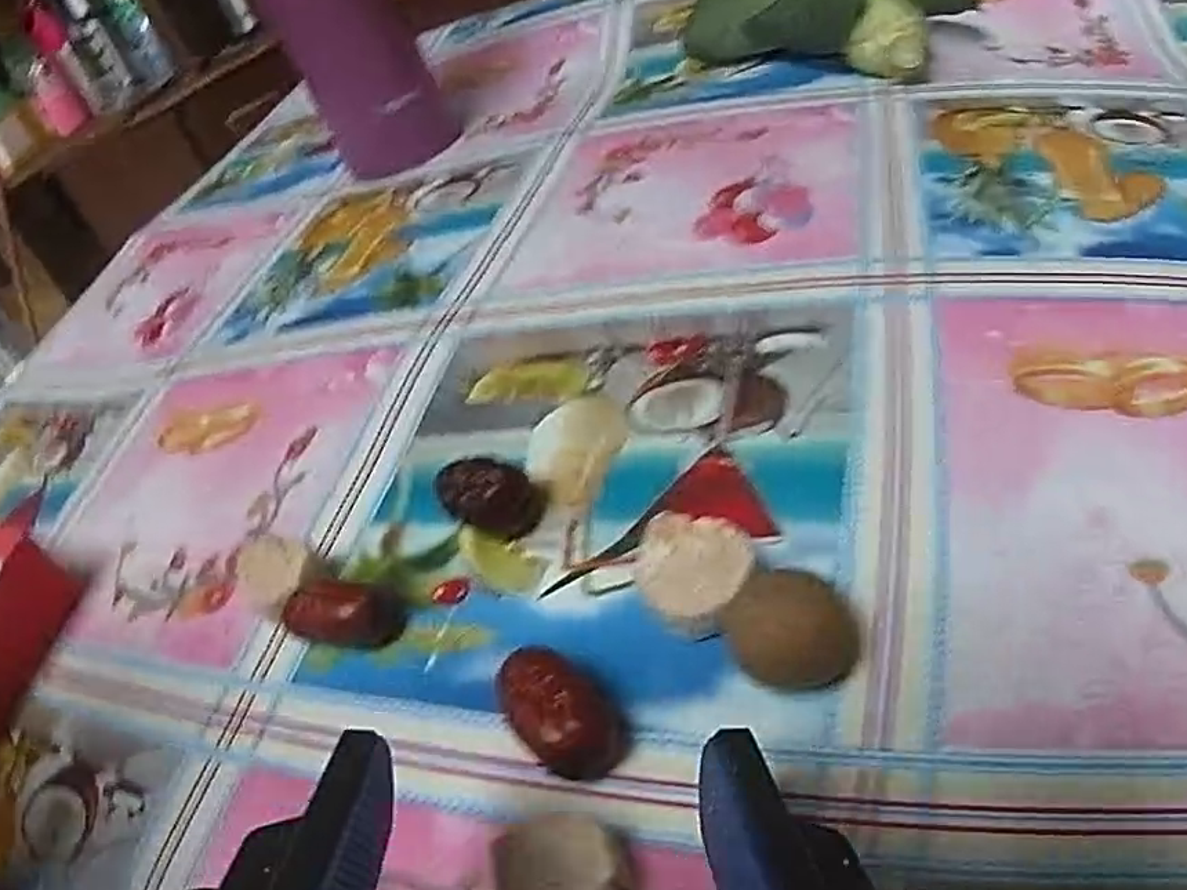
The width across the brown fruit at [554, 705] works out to 0.7in.
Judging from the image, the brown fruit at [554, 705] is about 1.1in long.
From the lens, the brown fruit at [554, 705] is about 5.9in away.
